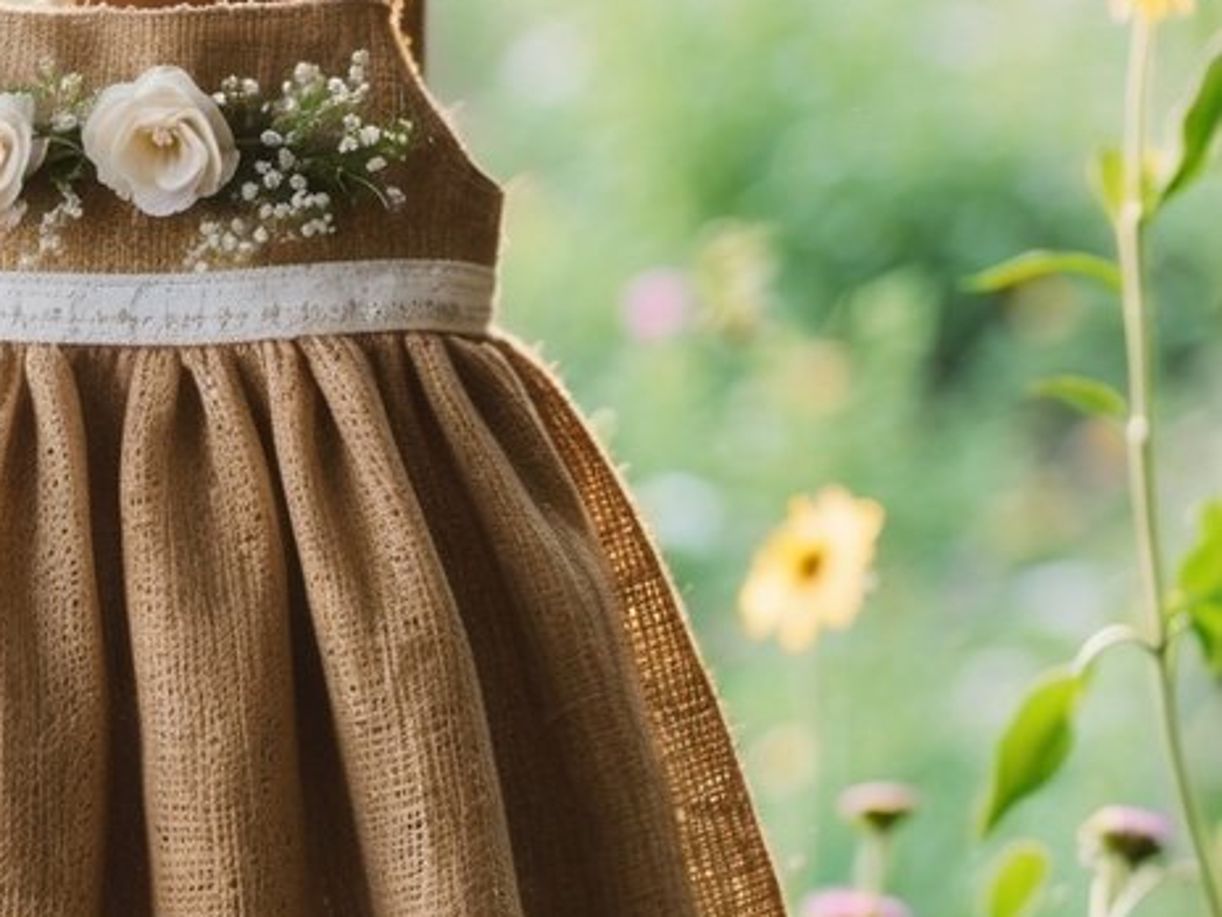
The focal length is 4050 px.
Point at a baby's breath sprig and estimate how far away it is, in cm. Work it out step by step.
Pixel: (301, 159)
Endpoints: (196, 264), (372, 90)
Size in the image = √((372 - 196)² + (264 - 90)²) = 247 px
Actual size ≈ 6.2 cm
Distance = focal length × actual size / size in the image = 4050 × 6.2 / 247 = 101.7 cm
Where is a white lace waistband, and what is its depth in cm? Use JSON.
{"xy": [132, 304], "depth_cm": 102.5}
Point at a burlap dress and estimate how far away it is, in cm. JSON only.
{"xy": [132, 899], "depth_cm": 102.3}
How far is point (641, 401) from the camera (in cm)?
130.7
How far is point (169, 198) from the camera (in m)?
1.01
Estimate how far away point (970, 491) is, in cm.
133.0
